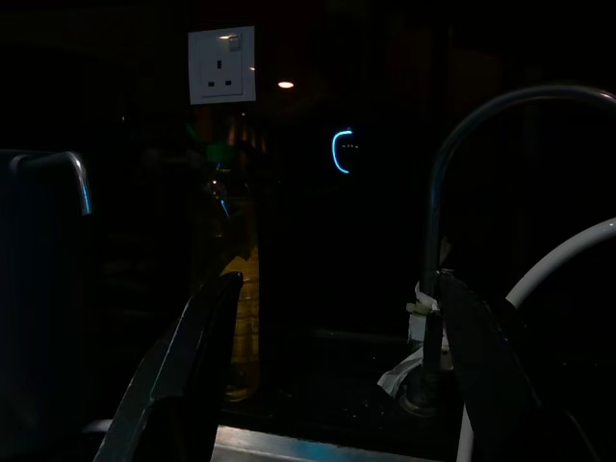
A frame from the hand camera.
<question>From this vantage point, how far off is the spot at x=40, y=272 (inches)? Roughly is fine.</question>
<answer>Somewhere near 13 inches.</answer>
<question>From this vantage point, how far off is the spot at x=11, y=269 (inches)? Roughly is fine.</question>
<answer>Somewhere near 12 inches.</answer>
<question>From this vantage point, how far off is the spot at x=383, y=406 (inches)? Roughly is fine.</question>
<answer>Somewhere near 16 inches.</answer>
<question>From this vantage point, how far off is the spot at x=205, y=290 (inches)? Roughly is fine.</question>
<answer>Somewhere near 4 inches.</answer>
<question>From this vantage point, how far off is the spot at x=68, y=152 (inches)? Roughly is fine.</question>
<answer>Somewhere near 10 inches.</answer>
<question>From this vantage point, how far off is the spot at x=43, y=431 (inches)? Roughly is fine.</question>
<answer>Somewhere near 13 inches.</answer>
